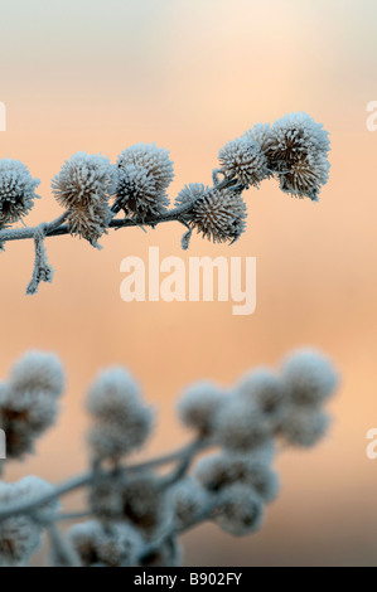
The distance between the lens and the thin branch at (x=62, y=549) is 17.8 in.
Out of the point at (x=232, y=491) and the point at (x=272, y=421), closest to the camera is the point at (x=272, y=421).
The distance between the lens and the point at (x=121, y=192) is 17.4 in.
The distance separating the point at (x=272, y=421) and the thin branch at (x=62, y=549) is roughly 4.8 in.
